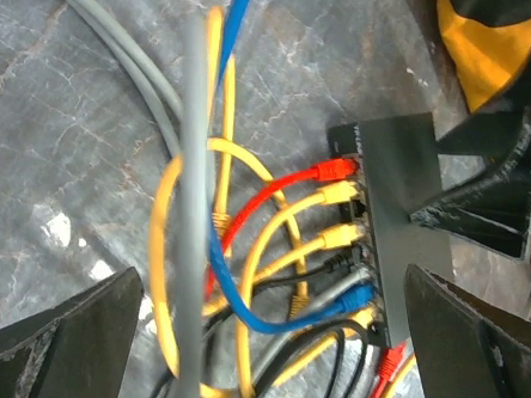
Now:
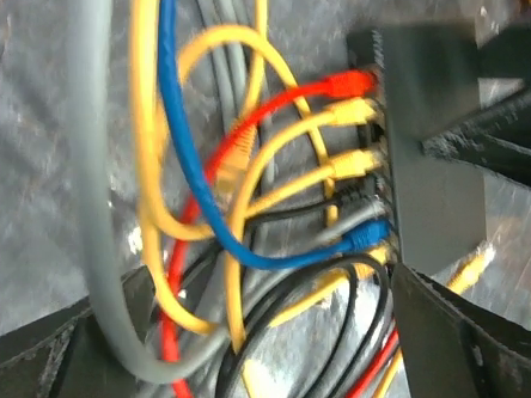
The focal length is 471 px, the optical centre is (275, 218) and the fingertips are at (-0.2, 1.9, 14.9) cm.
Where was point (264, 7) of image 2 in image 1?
[231, 117]
